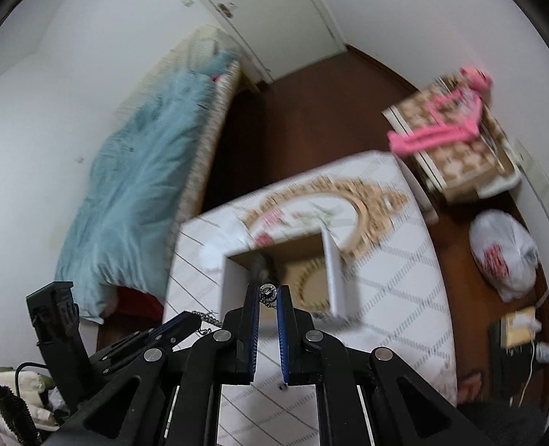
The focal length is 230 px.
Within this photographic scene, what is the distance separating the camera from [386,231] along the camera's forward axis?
0.318 m

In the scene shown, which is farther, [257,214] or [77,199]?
[77,199]

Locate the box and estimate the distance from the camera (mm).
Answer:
(336, 274), 280 mm

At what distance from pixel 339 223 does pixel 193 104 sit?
949mm

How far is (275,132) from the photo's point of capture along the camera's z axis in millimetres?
1447

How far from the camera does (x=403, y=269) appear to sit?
0.908 feet

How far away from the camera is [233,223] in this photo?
1.567 feet

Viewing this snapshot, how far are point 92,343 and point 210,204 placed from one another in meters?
1.646

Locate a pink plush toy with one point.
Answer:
(444, 128)

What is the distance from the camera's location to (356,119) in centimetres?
113.8

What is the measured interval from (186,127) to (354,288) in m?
0.841

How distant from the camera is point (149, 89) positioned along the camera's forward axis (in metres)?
1.762

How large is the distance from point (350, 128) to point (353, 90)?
454 millimetres

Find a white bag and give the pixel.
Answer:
[503, 260]

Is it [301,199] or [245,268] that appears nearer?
[245,268]

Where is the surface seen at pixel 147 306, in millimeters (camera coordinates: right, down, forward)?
(-436, 282, 649)

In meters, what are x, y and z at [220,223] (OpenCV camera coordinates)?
(-0.127, 0.000, 0.524)

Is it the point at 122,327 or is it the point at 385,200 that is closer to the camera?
the point at 385,200

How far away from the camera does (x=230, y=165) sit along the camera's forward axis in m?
1.500

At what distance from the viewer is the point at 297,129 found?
4.402 feet
